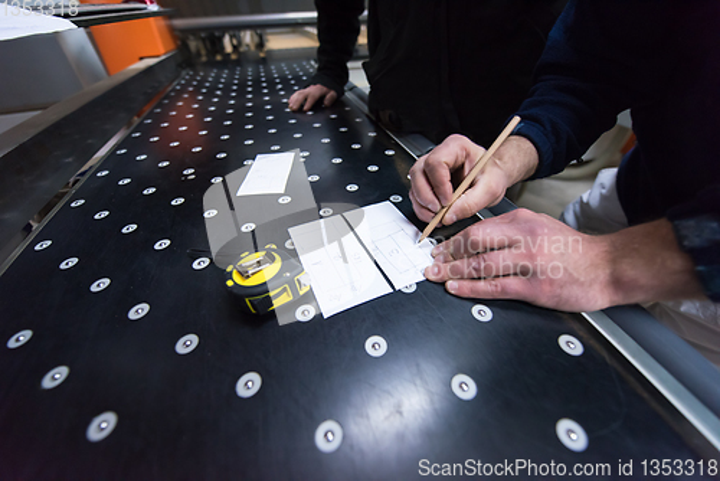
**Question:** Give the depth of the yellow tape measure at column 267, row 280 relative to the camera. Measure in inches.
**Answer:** about 11.3 in

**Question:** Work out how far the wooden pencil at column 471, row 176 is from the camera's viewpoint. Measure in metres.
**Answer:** about 0.359 m

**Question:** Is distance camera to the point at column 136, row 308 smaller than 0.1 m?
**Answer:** no

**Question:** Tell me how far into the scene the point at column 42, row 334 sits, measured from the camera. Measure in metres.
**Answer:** about 0.287 m

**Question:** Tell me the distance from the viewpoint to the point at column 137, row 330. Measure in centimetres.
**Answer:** about 28.7 cm

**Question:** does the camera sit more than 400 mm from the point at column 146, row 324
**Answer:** no

